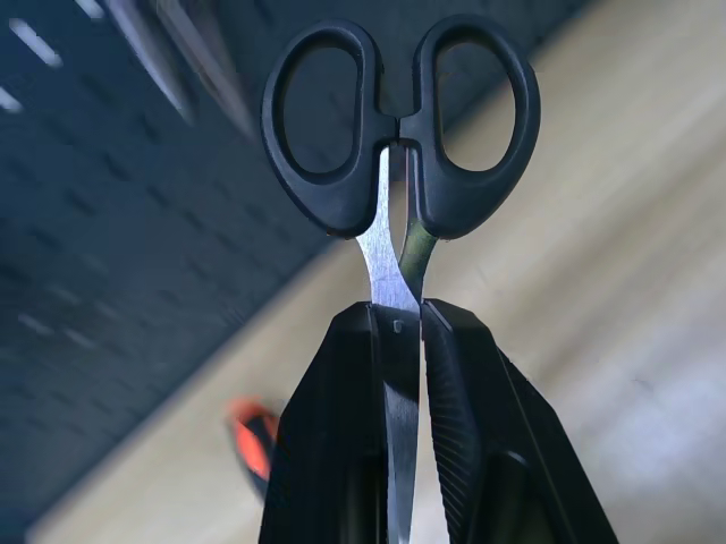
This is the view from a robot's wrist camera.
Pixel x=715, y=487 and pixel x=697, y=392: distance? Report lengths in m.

0.035 m

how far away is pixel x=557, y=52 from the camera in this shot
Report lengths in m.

0.280 m

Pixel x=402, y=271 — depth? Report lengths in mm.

97 mm

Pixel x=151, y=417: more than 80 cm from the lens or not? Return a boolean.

False

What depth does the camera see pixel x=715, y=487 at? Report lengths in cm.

16.4 cm

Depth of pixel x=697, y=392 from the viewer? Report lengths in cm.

17.8 cm

